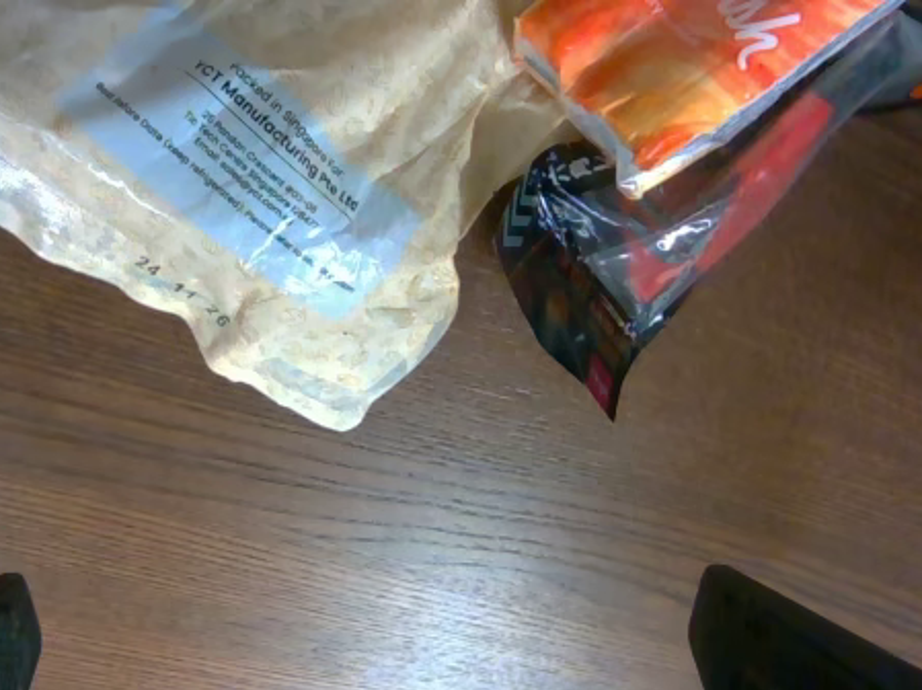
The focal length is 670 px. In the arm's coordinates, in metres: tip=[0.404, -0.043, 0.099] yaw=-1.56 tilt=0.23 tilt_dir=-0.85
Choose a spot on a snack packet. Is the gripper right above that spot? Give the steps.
Snack packet: at (247, 155)
Where the gripper would land: (307, 393)
Offset right in the picture ≈ -0.013 m
Offset up in the picture ≈ 0.062 m
Picture right, in the arm's axes = (cos(yaw), sin(yaw)) = (cos(-1.56), sin(-1.56)) = (0.011, -1.000)
Picture up, in the arm's axes = (-sin(yaw), cos(yaw)) = (1.000, 0.011)
Move = offset right * picture right + offset up * picture up = -0.013 * (0.011, -1.000) + 0.062 * (1.000, 0.011) = (0.062, 0.014) m
Target = tip + move = (0.404, -0.043) + (0.062, 0.014) = (0.466, -0.029) m
Length of the move = sqrt(0.062^2 + 0.014^2) = 0.064 m
Lined up (within 0.02 m)? 0.064 >= 0.02, so no
